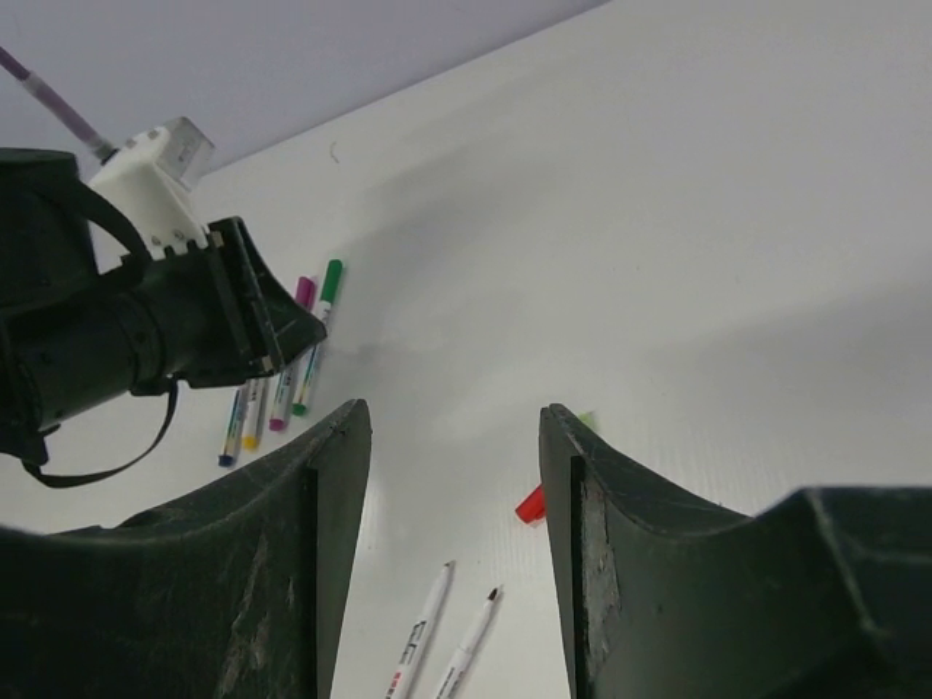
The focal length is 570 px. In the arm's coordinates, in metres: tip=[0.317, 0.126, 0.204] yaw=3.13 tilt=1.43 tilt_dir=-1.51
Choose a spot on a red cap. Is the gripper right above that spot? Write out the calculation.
Red cap: pixel (532, 510)
Going straight down, the gripper lands at: (634, 545)
Error right in the picture ≈ -0.052 m
Error up in the picture ≈ 0.022 m
Picture right, in the arm's axes = (cos(yaw), sin(yaw)) = (cos(3.13), sin(3.13)) = (-1.000, 0.012)
Picture up, in the arm's axes = (-sin(yaw), cos(yaw)) = (-0.012, -1.000)
Move = error right * picture right + error up * picture up = -0.052 * (-1.000, 0.012) + 0.022 * (-0.012, -1.000) = (0.052, -0.023) m
Goal = tip + move = (0.317, 0.126) + (0.052, -0.023) = (0.369, 0.103) m
Length of the move = sqrt(0.052^2 + (-0.023)^2) = 0.057 m
Lined up (within 0.02 m)? 0.057 >= 0.02, so no
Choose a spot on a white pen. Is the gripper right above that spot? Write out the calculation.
White pen: pixel (418, 637)
Going straight down, the gripper lands at: (634, 545)
Error right in the picture ≈ -0.127 m
Error up in the picture ≈ -0.040 m
Picture right, in the arm's axes = (cos(yaw), sin(yaw)) = (cos(3.13), sin(3.13)) = (-1.000, 0.012)
Picture up, in the arm's axes = (-sin(yaw), cos(yaw)) = (-0.012, -1.000)
Move = error right * picture right + error up * picture up = -0.127 * (-1.000, 0.012) + (-0.040) * (-0.012, -1.000) = (0.127, 0.038) m
Goal = tip + move = (0.317, 0.126) + (0.127, 0.038) = (0.444, 0.164) m
Length of the move = sqrt(0.127^2 + 0.038^2) = 0.133 m
Lined up (within 0.02 m)? 0.133 >= 0.02, so no
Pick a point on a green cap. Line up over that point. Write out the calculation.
Green cap: pixel (335, 270)
Going straight down, the gripper lands at: (634, 545)
Error right in the picture ≈ -0.219 m
Error up in the picture ≈ 0.244 m
Picture right, in the arm's axes = (cos(yaw), sin(yaw)) = (cos(3.13), sin(3.13)) = (-1.000, 0.012)
Picture up, in the arm's axes = (-sin(yaw), cos(yaw)) = (-0.012, -1.000)
Move = error right * picture right + error up * picture up = -0.219 * (-1.000, 0.012) + 0.244 * (-0.012, -1.000) = (0.216, -0.247) m
Goal = tip + move = (0.317, 0.126) + (0.216, -0.247) = (0.533, -0.121) m
Length of the move = sqrt(0.216^2 + (-0.247)^2) = 0.328 m
Lined up to begin with (within 0.02 m)? 0.328 >= 0.02, so no
